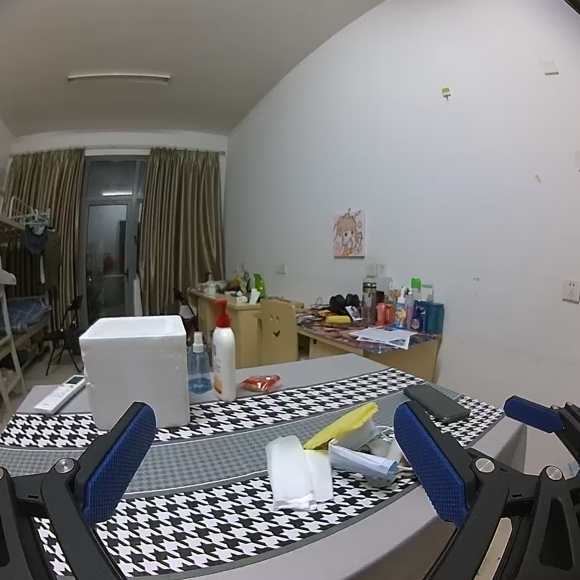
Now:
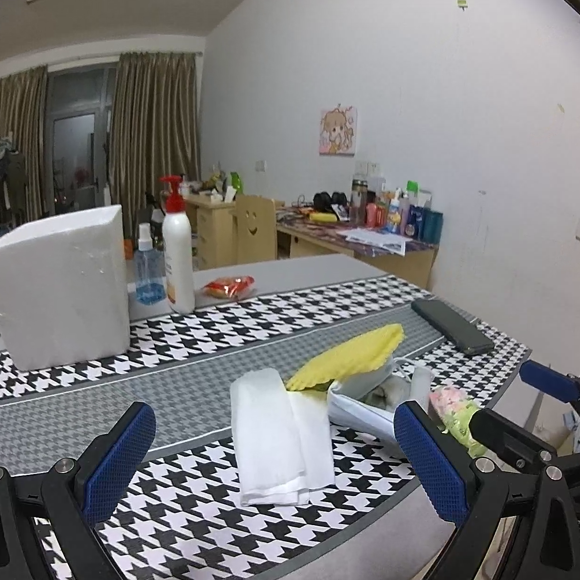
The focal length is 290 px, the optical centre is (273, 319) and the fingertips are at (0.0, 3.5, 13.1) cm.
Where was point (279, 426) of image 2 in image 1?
[298, 468]
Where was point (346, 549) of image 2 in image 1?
[340, 535]
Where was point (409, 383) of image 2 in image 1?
[389, 443]
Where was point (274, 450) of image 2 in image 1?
[294, 480]
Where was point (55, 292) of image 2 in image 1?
[140, 378]
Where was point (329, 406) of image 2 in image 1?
[330, 454]
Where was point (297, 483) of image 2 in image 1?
[309, 497]
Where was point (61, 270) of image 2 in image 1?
[147, 363]
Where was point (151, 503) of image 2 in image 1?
[214, 509]
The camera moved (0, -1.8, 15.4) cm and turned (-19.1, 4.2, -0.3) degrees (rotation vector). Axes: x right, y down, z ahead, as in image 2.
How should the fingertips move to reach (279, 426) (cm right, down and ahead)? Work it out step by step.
Same point in image 1: (298, 468)
Lens distortion: too large to triangulate
Depth: about 22.6 cm
Right of the camera: about 0.5 cm
Down from the camera: about 8.8 cm
Offset = (right, down, depth) - fingertips = (0.5, 8.8, 22.6) - (0.0, 3.5, 13.1) = (0.5, 5.3, 9.5) cm
Between the fingers? no
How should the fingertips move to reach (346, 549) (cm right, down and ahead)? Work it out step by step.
Same point in image 1: (340, 535)
Lens distortion: significant, but it mostly cancels in the depth
Corrected for the turn = (340, 535) rotated by (19.1, -4.2, 0.3) degrees = (308, 409)
Parallax in y = 409 - 549 = -140 px
Pixels from centre = 409 - 319 = 90 px
Depth = (focal length * move down - pixels from centre * move ahead) / parallax = (290 * (-1.8) - 90 * 15.4) / (-140) = (-522 - 1386) / (-140) = -1908 / (-140) = 13.6 cm
Right of the camera: about 4.6 cm
Down from the camera: about 14.6 cm
Offset = (right, down, depth) - fingertips = (4.6, 14.6, 13.6) - (0.0, 3.5, 13.1) = (4.6, 11.1, 0.5) cm
Between the fingers? no
